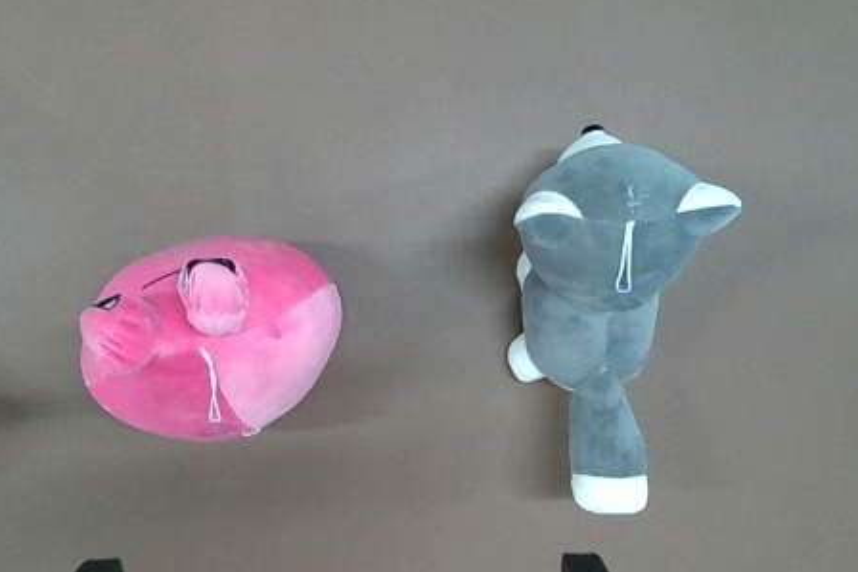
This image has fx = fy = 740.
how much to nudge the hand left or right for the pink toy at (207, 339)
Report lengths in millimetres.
left: 102 mm
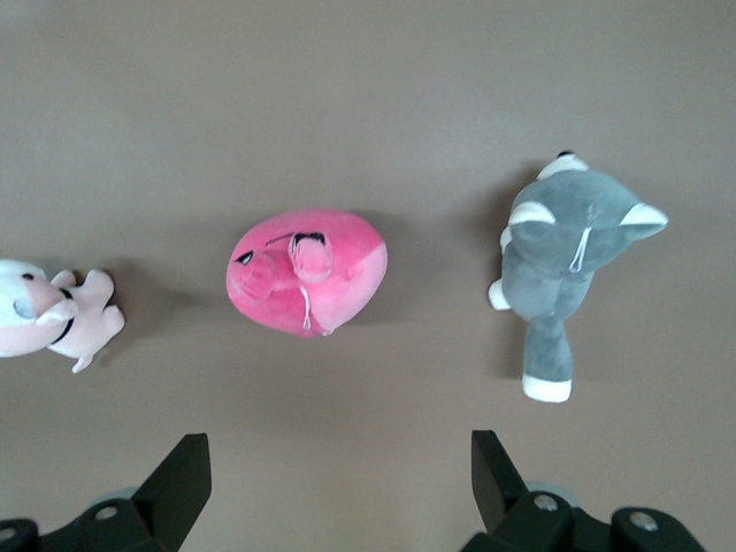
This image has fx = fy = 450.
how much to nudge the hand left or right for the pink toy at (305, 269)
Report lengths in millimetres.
left: 46 mm
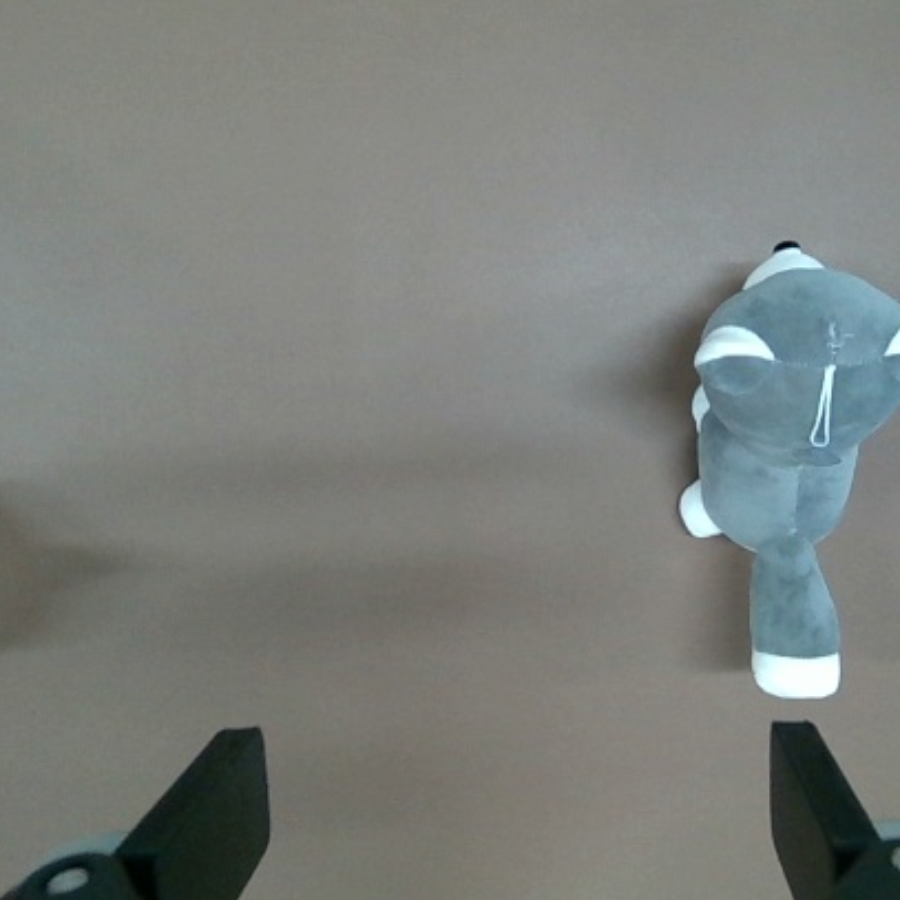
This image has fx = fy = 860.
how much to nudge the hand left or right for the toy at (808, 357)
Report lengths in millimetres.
right: 135 mm
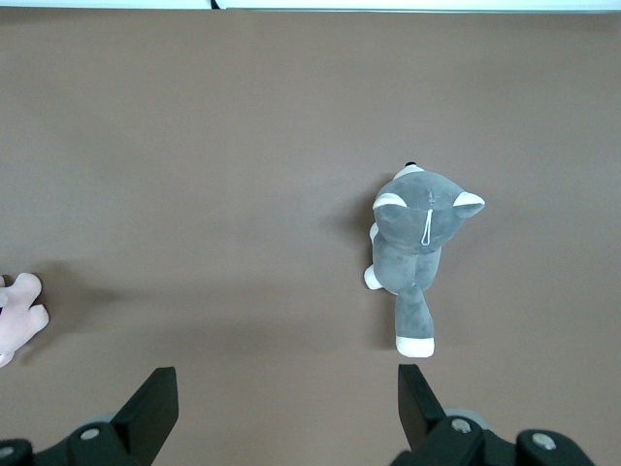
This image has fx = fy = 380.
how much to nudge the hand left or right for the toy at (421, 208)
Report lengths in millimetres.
right: 149 mm
